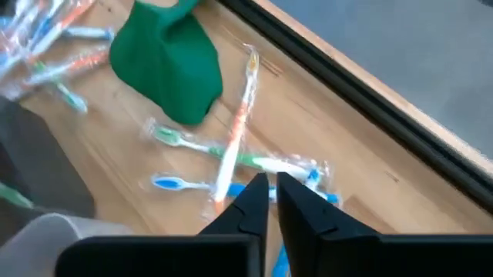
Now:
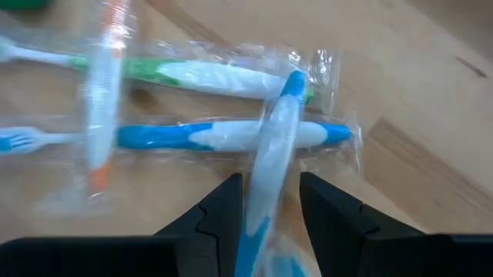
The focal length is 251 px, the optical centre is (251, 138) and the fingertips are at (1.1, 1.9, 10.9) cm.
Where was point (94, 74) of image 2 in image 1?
[224, 158]
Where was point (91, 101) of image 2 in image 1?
[220, 170]
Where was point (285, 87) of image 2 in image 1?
[310, 175]
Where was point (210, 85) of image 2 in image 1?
[276, 170]
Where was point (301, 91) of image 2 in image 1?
[317, 177]
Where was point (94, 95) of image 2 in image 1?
[222, 168]
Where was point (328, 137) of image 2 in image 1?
[327, 199]
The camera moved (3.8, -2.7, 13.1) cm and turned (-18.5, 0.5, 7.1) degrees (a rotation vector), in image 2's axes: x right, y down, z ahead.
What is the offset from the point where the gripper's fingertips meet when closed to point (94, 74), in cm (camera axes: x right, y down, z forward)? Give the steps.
Same point in image 1: (224, 158)
Lens distortion: small
With the camera's turn undone = (224, 158) rotated by (18.5, -0.5, -7.1) degrees = (219, 79)
Shift in x = 219 - 94 = 125 px
Pixels from centre = 219 - 251 = -32 px
Depth = (focal length * move right - pixels from centre * move ahead) / shift = (251 * 3.8 - (-32) * 13.1) / 125 = (953.8 - (-419.2)) / 125 = 1373 / 125 = 11.0 cm
Right of the camera ≈ -7.0 cm
Down from the camera ≈ -2.9 cm
Offset = (right, down, depth) - fingertips = (-7.0, -2.9, 11.0) - (1.1, 1.9, 10.9) = (-8.1, -4.8, 0.1) cm
Would the fingertips close on that exact spot? no
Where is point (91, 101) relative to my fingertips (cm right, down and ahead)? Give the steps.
Same point in image 1: (220, 170)
Lens distortion: small
With the camera's turn undone = (220, 170) rotated by (18.5, -0.5, -7.1) degrees = (217, 92)
Shift in x = 217 - 91 = 126 px
Pixels from centre = 217 - 251 = -34 px
Depth = (focal length * move right - pixels from centre * move ahead) / shift = (251 * 3.8 - (-34) * 13.1) / 126 = (953.8 - (-445.4)) / 126 = 1399.2 / 126 = 11.1 cm
Right of the camera = (x - centre x) * depth / focal length = (91 - 251) * 11.1 / 251 = -7.1 cm
Down from the camera = (y - centre y) * depth / focal length = (101 - 138) * 11.1 / 251 = -1.6 cm
Offset = (right, down, depth) - fingertips = (-7.1, -1.6, 11.1) - (1.1, 1.9, 10.9) = (-8.2, -3.5, 0.2) cm
Would the fingertips close on that exact spot? no
